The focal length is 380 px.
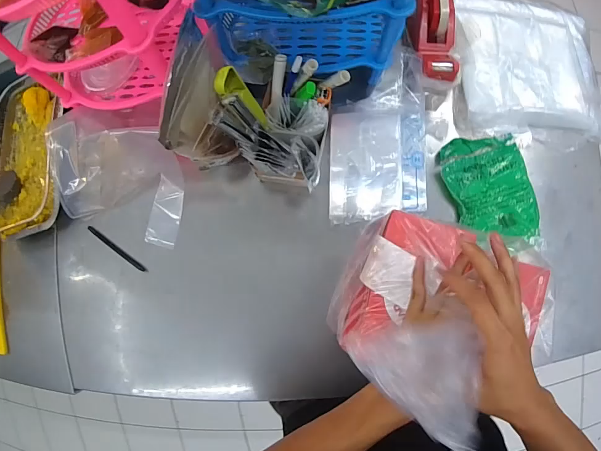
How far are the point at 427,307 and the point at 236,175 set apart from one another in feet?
1.097

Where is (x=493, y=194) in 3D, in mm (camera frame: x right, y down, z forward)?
(292, -49, 522)

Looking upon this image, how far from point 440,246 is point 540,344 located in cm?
32.5

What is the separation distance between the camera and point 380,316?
40.4cm

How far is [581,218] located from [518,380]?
1.347ft

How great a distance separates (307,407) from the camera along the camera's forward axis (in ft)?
1.883

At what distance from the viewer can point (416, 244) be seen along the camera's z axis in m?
0.397

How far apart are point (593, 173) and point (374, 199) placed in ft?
1.348

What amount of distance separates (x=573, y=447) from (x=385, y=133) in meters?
0.472

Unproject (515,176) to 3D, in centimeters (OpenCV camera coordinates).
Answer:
(32.7, -7.9, 51.3)

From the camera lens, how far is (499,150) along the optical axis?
52.3 centimetres

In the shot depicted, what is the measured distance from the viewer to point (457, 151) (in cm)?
52.5

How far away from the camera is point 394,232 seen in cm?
41.1

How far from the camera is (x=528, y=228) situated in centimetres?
50.3

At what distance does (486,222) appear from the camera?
524mm

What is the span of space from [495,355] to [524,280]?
0.178 m

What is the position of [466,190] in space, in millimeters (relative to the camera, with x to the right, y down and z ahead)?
(245, -53, 523)

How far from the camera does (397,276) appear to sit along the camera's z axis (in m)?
0.396
